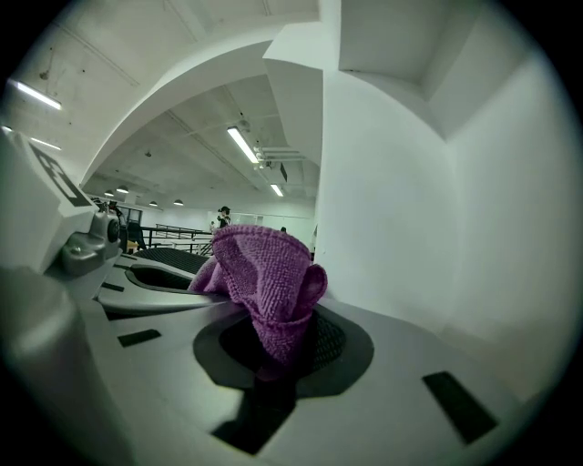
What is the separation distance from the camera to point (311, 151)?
50.5 cm

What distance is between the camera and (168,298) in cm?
6.5

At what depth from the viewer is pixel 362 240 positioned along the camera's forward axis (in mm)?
137

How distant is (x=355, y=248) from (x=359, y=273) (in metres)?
0.028

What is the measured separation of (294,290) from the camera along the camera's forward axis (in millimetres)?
79

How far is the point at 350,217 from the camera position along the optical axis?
0.464 feet

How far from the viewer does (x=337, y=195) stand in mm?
146

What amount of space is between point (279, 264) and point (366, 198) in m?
0.123

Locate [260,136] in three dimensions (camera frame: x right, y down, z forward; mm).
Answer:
(-628, -1949, 2485)

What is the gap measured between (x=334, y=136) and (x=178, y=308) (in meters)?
0.227

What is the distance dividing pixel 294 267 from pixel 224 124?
3175mm

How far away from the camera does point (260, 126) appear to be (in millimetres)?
2213

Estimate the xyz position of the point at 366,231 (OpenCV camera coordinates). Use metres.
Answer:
(0.082, 0.000, 0.137)

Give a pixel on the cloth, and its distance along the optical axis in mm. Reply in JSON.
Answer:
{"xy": [269, 282], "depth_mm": 74}

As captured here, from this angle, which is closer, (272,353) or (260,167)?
(272,353)

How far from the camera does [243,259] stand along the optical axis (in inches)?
3.24

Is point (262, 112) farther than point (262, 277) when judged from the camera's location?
Yes

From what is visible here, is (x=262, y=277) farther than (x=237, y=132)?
No
